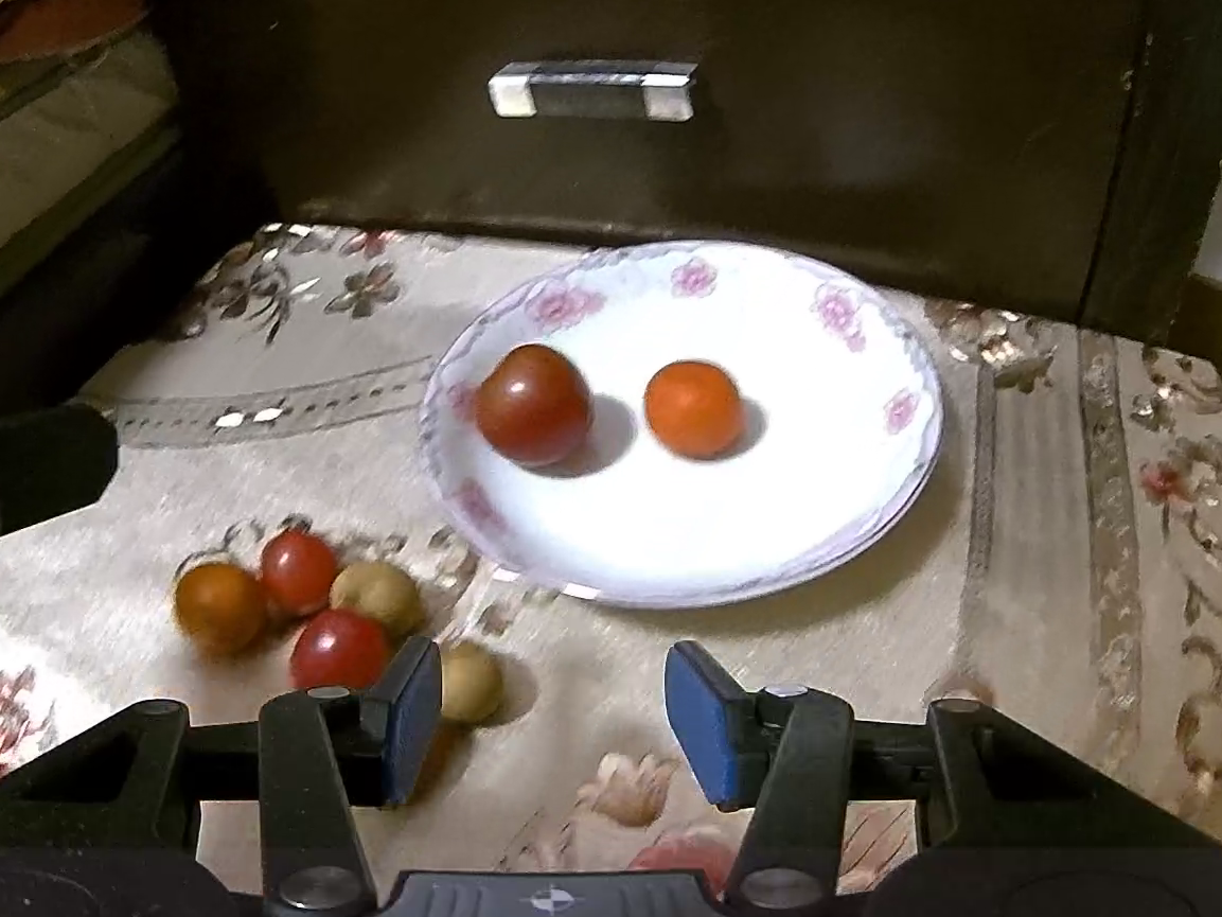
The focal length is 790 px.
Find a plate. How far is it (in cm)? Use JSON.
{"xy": [859, 538], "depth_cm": 20.9}
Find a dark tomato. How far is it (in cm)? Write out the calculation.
Location: (532, 405)
Opposite edges: (494, 367), (579, 453)
Size in the image = sqrt((579 - 494)**2 + (453 - 367)**2) = 121 px
Physical size ~ 4.3 cm
Depth = focal length * physical size / size in the image = 790 * 4.3 / 121 = 28.1 cm
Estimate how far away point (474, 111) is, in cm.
35.5
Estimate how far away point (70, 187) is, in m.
0.37
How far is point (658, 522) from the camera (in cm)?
26.2
